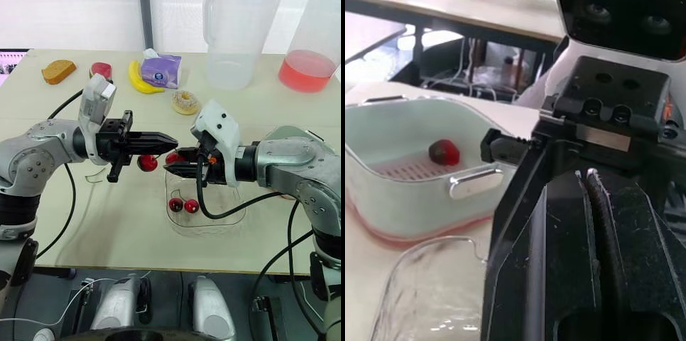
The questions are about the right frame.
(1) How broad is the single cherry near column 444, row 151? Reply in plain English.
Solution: The physical width of the single cherry near column 444, row 151 comes out to 1.2 in.
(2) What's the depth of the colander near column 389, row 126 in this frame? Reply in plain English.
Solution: The camera sees the colander near column 389, row 126 at a depth of 16.9 in.
